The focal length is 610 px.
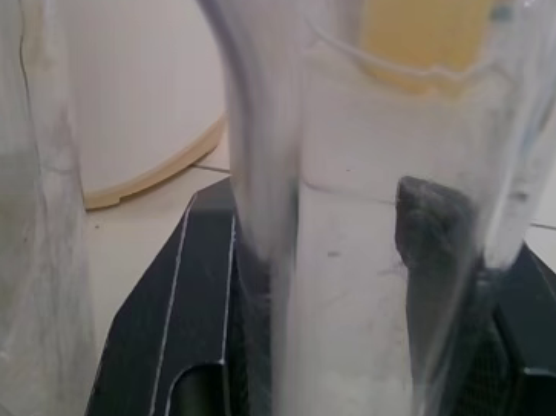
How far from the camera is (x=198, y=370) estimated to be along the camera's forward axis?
0.061 metres

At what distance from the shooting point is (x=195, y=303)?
6.6 centimetres

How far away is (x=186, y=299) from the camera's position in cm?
6.6

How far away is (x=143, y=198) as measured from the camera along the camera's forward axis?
23.6 cm

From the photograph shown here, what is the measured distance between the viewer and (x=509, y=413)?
0.069m
